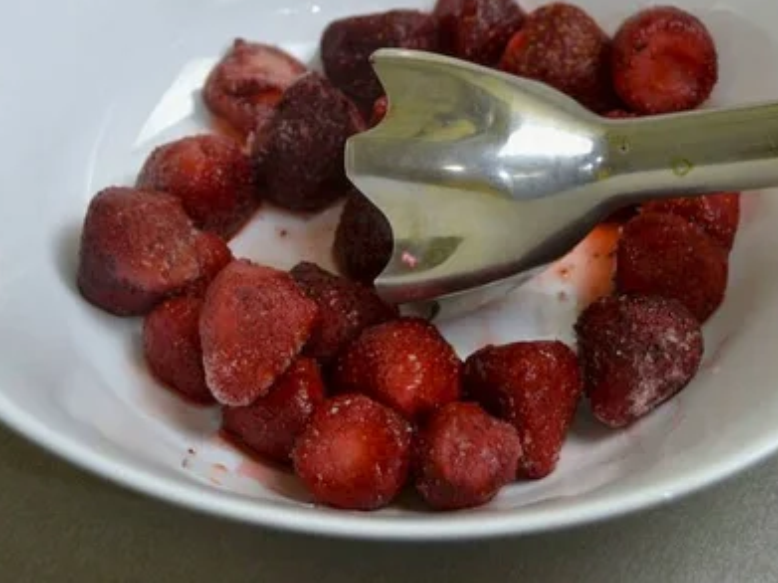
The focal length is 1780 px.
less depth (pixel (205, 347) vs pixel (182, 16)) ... Pixel (205, 347)
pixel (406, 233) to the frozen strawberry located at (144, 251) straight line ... 6 cm
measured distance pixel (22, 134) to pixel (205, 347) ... 8 cm
